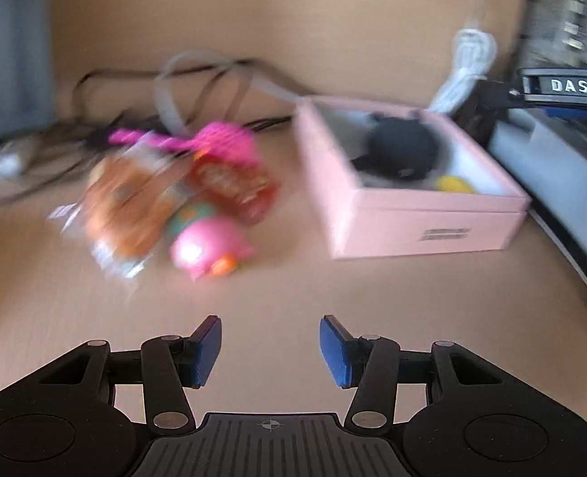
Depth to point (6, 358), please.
6.1 inches

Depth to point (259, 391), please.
7.2 inches

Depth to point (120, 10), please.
11.0 inches

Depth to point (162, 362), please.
3.2 inches

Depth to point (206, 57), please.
13.4 inches

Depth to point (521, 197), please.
10.5 inches

